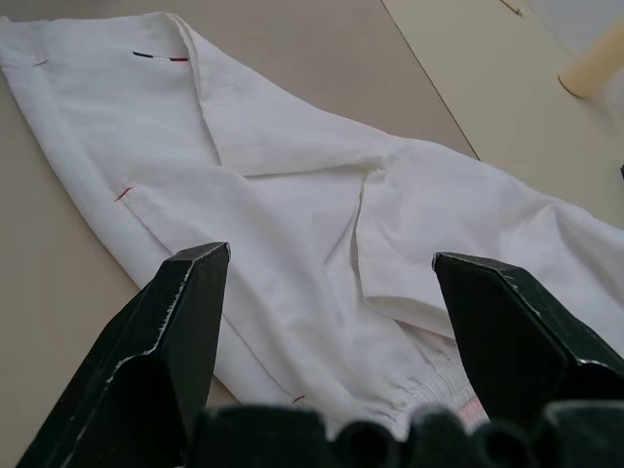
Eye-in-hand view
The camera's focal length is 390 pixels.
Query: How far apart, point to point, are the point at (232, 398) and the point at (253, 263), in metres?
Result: 0.071 m
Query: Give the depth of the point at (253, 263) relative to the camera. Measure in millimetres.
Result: 217 mm
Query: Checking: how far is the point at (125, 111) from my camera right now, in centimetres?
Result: 23.9 cm
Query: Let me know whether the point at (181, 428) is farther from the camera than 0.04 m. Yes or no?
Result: yes
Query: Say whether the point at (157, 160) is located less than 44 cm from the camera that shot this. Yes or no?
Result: yes
